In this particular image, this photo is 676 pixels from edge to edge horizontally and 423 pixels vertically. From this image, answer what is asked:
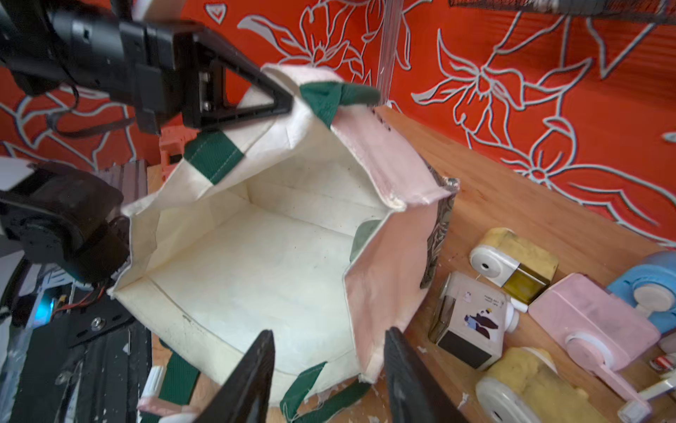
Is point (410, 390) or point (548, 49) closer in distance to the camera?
point (410, 390)

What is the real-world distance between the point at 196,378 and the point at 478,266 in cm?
37.8

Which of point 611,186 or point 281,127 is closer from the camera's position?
point 281,127

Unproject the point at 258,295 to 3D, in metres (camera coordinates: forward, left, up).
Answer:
(0.312, 0.096, -0.108)

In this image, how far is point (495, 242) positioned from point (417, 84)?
537 millimetres

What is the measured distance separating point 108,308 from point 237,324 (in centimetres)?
17.9

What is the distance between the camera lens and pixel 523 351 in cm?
23.1

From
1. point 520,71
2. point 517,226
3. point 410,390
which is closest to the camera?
point 410,390

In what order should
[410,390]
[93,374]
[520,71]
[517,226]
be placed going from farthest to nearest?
[520,71] > [517,226] > [93,374] > [410,390]

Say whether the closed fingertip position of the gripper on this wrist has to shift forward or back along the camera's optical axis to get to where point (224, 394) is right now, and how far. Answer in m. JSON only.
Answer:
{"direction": "back", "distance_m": 0.031}

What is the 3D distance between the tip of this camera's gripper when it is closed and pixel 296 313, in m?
0.22

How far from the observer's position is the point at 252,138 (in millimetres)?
230

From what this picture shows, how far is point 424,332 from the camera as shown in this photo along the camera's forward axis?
0.29 metres

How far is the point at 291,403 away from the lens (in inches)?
8.80

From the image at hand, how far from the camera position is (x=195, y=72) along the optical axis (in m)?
0.19

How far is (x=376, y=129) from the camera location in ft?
0.71

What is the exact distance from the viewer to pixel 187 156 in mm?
230

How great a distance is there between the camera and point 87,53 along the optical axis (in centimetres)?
17.9

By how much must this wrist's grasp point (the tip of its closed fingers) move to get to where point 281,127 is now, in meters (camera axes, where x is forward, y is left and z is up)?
(0.136, 0.049, 0.123)

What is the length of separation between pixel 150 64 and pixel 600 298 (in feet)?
1.56

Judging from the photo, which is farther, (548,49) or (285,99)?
(548,49)

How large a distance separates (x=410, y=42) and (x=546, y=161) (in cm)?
45.5

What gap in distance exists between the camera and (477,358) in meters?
0.25

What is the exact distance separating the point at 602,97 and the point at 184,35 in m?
0.64

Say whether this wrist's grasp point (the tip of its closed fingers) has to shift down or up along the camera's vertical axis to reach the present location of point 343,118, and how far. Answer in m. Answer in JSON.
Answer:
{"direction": "up", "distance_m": 0.116}

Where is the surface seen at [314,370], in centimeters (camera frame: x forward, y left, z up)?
(24.8, 1.8, -16.0)

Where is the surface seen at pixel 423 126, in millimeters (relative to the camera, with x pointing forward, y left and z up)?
(711, -275, 225)
